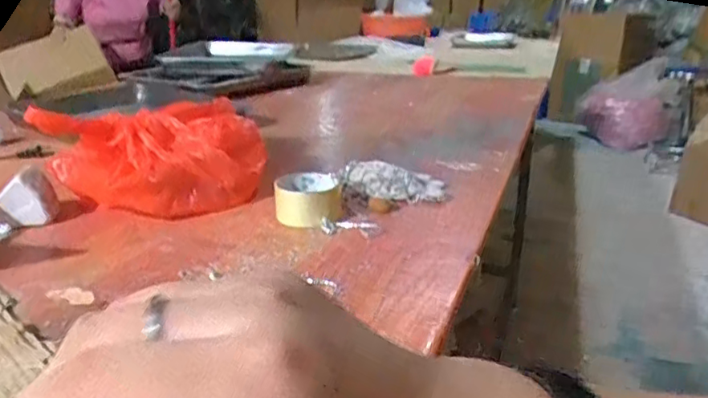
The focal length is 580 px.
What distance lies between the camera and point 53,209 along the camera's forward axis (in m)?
0.734

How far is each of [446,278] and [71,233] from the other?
441 mm

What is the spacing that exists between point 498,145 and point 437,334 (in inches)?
23.24

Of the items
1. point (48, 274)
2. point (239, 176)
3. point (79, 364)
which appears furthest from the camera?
point (239, 176)

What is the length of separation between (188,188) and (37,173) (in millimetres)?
199

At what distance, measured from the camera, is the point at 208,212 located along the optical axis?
0.734 meters

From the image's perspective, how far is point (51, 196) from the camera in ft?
2.405

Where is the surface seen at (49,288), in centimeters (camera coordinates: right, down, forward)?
(-29.6, 8.7, 56.4)

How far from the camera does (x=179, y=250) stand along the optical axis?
65.0cm

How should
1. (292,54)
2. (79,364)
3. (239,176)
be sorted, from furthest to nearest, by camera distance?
(292,54)
(239,176)
(79,364)

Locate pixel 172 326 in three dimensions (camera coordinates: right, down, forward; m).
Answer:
(-0.048, 0.034, 0.154)

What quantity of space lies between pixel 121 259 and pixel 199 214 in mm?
127

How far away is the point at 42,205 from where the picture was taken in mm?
717

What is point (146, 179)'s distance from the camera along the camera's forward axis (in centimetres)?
71.3

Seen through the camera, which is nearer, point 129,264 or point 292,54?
point 129,264

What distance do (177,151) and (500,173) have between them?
1.648ft

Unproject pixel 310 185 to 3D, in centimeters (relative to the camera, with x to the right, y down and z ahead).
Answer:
(-5.8, -1.8, 77.0)

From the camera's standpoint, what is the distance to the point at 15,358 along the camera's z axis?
0.440 m

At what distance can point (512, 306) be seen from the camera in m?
1.858

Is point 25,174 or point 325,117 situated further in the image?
point 325,117

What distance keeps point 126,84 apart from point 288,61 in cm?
67.4

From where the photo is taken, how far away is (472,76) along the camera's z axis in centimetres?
205.7

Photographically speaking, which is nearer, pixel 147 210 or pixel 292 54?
pixel 147 210
